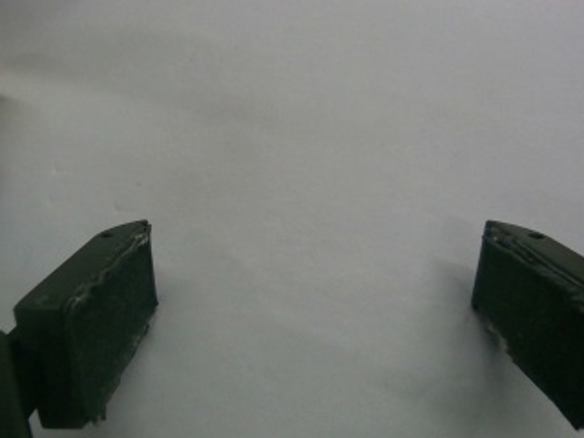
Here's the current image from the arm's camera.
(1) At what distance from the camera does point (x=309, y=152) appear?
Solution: 0.12m.
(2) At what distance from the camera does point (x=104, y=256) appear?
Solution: 0.07m.
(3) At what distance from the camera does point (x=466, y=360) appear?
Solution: 0.10m.
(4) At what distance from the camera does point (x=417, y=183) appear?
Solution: 0.12m.
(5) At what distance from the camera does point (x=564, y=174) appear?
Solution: 0.13m.
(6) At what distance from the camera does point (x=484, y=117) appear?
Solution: 0.14m.
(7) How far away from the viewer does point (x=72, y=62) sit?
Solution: 0.14m.
